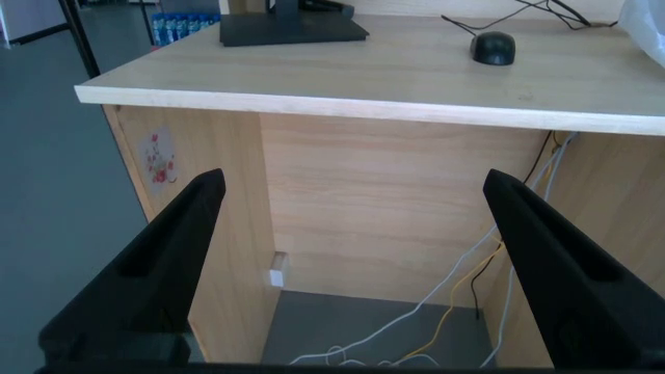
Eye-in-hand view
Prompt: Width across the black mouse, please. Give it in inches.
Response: 2.0 inches

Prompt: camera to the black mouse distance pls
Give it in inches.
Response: 16.5 inches

